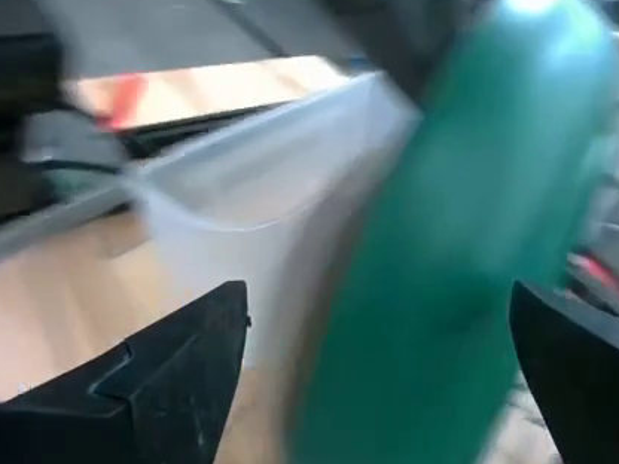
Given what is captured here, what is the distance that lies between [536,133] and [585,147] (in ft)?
0.06

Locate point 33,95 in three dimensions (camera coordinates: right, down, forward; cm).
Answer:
(-15.1, -7.5, 27.6)

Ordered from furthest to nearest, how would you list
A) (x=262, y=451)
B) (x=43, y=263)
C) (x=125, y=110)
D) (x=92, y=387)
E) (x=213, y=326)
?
(x=125, y=110) → (x=43, y=263) → (x=262, y=451) → (x=213, y=326) → (x=92, y=387)

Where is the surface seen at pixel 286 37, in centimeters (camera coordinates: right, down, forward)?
(-11.9, -105.5, 261.1)

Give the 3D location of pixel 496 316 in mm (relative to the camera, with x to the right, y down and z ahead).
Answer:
(46, 21, 116)

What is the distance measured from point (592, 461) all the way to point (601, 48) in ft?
0.32

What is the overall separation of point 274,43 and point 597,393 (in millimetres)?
2672

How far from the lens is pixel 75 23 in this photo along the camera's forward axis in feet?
7.19

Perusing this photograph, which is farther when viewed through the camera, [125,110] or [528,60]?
[125,110]

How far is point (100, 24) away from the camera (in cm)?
223.0

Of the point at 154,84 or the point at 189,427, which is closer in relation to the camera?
the point at 189,427

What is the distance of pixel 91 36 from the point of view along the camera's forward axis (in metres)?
2.15

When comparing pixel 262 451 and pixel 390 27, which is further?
pixel 262 451

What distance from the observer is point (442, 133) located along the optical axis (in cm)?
10.7

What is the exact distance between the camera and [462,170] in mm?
107

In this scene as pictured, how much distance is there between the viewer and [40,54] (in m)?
0.26

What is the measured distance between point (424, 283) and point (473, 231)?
0.02 meters

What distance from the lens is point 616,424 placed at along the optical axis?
0.07 m

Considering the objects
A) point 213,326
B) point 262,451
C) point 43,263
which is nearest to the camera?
point 213,326

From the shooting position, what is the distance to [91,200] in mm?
358

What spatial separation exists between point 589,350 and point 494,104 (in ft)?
0.19

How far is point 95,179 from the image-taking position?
36.6 cm

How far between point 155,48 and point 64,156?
203.3 centimetres
